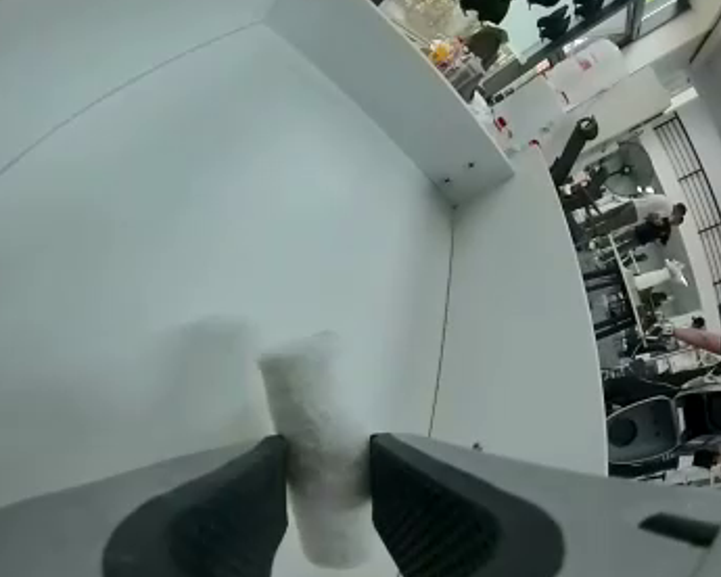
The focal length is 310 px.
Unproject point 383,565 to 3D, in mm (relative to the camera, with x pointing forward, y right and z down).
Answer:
(155, 18, 165)

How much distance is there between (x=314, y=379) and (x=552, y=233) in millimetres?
231

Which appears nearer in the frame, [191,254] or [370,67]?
[191,254]

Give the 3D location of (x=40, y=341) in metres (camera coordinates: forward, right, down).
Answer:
(0.083, -0.118, 0.021)

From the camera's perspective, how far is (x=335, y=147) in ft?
0.811

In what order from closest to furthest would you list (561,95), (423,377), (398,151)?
1. (423,377)
2. (398,151)
3. (561,95)

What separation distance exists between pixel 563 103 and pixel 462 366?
7.203ft

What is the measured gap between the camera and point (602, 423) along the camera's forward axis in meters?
0.139

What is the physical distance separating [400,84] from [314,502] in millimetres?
326

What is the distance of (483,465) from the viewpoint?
0.236 ft

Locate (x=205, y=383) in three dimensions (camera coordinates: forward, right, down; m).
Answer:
(0.127, -0.068, 0.043)

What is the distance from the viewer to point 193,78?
0.551 ft

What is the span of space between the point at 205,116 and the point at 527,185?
28.9 centimetres

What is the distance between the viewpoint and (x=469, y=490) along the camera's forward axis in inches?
2.56

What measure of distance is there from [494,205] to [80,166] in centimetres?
33.8

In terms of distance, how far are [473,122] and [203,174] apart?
0.848 ft

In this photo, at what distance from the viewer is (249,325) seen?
5.92 inches

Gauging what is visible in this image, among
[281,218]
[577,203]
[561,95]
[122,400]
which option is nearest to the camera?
[122,400]

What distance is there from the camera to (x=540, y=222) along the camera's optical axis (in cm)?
25.3

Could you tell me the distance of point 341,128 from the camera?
26.3cm

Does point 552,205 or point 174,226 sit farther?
point 552,205

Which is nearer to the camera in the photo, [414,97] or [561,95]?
[414,97]

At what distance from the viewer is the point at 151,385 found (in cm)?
11.0
